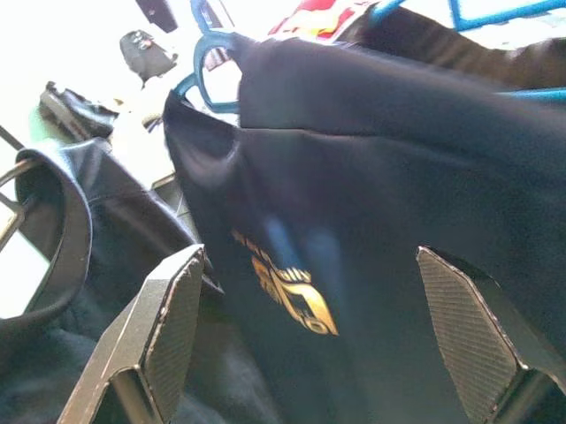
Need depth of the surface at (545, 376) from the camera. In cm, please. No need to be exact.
~6 centimeters
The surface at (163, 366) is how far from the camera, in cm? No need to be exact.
~7 centimeters
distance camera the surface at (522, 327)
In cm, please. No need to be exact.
~7 centimeters
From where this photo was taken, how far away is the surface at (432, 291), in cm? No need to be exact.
~10 centimeters
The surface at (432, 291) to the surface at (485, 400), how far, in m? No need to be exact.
~0.03 meters
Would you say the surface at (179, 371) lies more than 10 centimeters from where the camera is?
No
